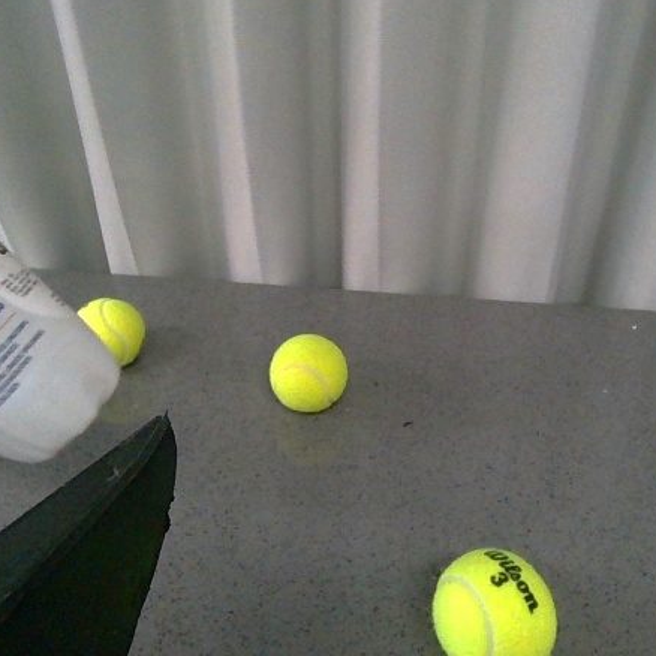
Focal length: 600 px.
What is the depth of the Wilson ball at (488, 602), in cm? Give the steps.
Actual span ≈ 6.5 cm
Edges: (432, 602), (554, 602)
Apparent span = 554 − 432 = 122 px
Depth = focal length × actual span ÷ apparent span = 600 × 6.5 ÷ 122 = 32.0 cm
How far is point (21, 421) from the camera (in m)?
0.33
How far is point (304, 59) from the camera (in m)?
0.60
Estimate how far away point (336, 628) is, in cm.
35.6
